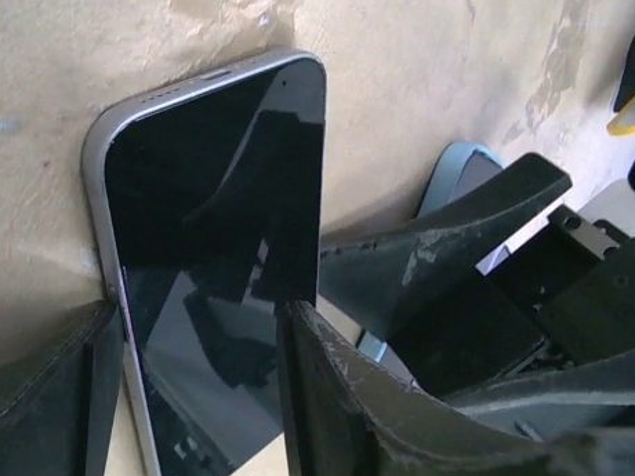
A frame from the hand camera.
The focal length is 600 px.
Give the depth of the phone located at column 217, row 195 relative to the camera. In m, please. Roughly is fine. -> 0.15 metres from the camera.
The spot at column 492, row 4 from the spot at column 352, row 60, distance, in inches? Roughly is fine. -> Approximately 4 inches.
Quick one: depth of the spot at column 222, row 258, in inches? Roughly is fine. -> It's about 6 inches away.
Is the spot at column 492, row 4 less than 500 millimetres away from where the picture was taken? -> yes
